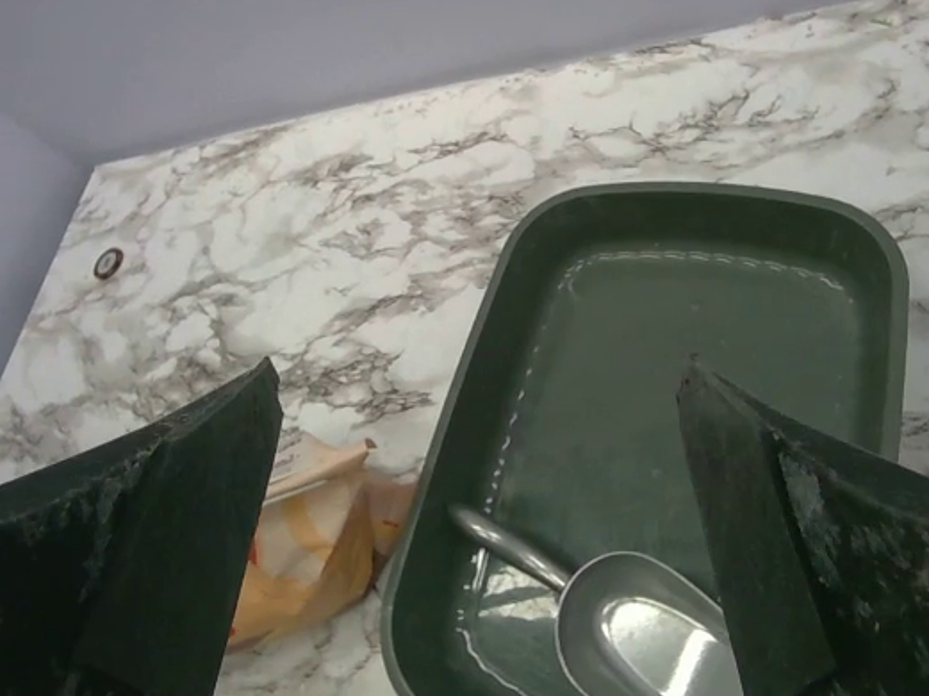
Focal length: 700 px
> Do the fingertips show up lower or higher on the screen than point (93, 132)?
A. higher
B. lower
B.
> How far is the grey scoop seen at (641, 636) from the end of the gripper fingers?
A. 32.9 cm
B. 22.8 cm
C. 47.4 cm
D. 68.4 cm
A.
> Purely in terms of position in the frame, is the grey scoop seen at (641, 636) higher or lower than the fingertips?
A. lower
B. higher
A.
